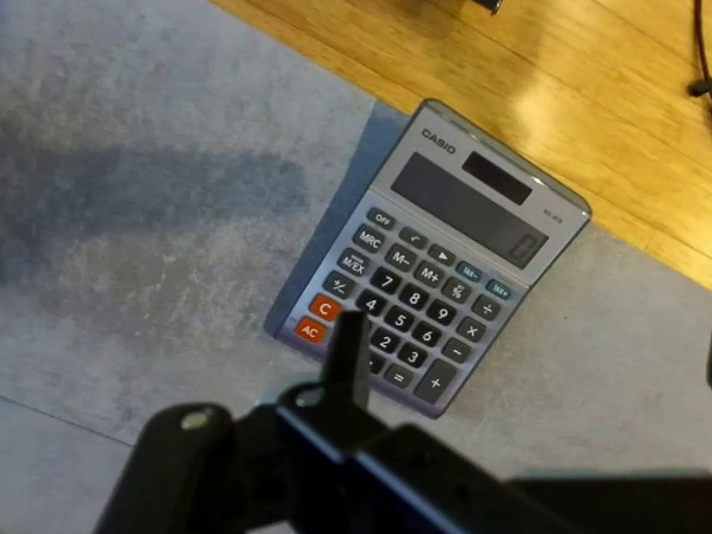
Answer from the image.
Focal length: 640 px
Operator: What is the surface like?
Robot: It is a mottled grey surface beside yellowish-brown wood.
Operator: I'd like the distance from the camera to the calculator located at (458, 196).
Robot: approx. 31.2 centimetres
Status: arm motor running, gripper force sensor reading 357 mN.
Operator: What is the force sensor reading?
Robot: The force sensor reads 357 mN.
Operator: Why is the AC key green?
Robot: The AC key isn't green; it is orange-red.
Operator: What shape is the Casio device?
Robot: It is rectangular with rounded corners.
